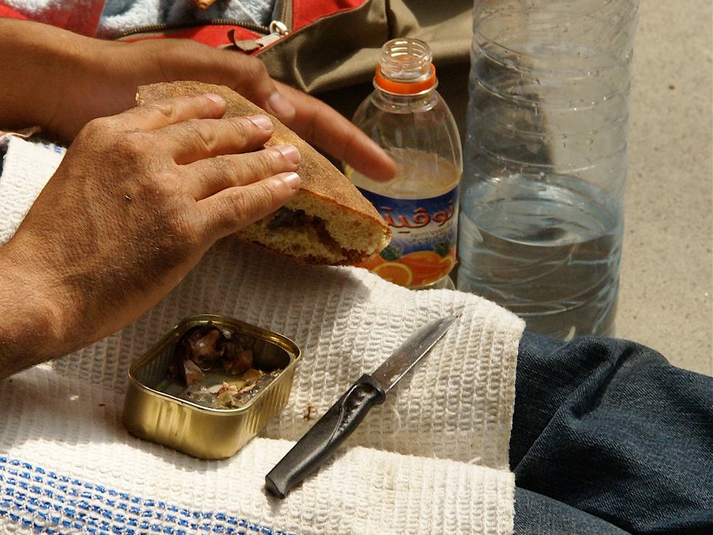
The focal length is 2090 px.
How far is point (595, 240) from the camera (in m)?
1.356
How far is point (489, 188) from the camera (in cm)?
137.7
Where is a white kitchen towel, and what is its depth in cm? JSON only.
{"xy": [214, 519], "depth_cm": 99.1}
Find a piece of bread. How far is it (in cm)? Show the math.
Location: (311, 206)
Opposite edges: (174, 81), (369, 257)
Size in the image = sqrt((369 - 174)**2 + (257 - 81)**2) = 263 px
Real size ~ 13.8 cm
Depth = focal length * real size / size in the image = 2090 * 13.8 / 263 = 109.7 cm
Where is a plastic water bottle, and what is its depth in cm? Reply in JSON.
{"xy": [552, 101], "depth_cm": 138.0}
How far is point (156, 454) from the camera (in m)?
1.030
